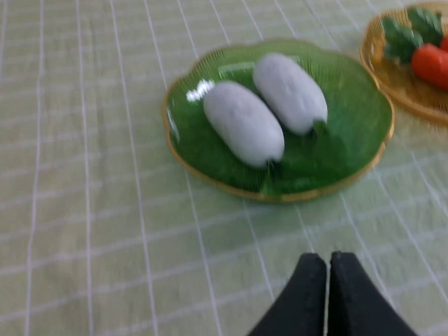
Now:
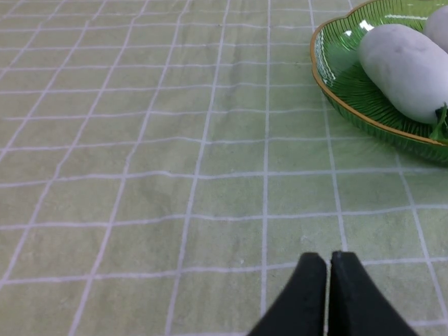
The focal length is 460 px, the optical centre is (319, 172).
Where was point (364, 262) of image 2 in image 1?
[226, 298]
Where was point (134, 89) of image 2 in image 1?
[14, 174]
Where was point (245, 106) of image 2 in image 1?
[117, 174]
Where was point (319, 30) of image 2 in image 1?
[168, 94]
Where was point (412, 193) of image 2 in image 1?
[255, 232]
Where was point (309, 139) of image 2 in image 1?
[175, 197]
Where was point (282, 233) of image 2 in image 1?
[165, 287]
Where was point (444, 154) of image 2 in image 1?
[272, 203]
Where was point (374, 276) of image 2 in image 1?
[232, 305]
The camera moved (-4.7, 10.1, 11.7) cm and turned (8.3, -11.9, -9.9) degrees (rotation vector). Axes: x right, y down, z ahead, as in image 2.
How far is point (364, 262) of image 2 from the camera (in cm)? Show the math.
Match in image 1: (226, 298)
Lens distortion: small
Corrected for the turn = (226, 298) rotated by (-8.3, 11.9, 9.9) degrees = (294, 358)
Disparity in y = 358 - 262 = 96 px
Pixels from centre = 358 - 172 = 186 px
Depth = (focal length · move down - pixels from centre · move ahead) / disparity = (460 · 10.1 - 186 · 11.7) / 96 = (4646 - 2176.2) / 96 = 2469.8 / 96 = 25.7 cm
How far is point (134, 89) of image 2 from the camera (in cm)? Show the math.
Match in image 1: (14, 174)
Lens distortion: small
Corrected for the turn = (14, 174) rotated by (-8.3, 11.9, 9.9) degrees = (134, 198)
Disparity in y = 198 - 89 = 109 px
Pixels from centre = 198 - 172 = 26 px
Depth = (focal length · move down - pixels from centre · move ahead) / disparity = (460 · 10.1 - 26 · 11.7) / 109 = (4646 - 304.2) / 109 = 4341.8 / 109 = 39.8 cm
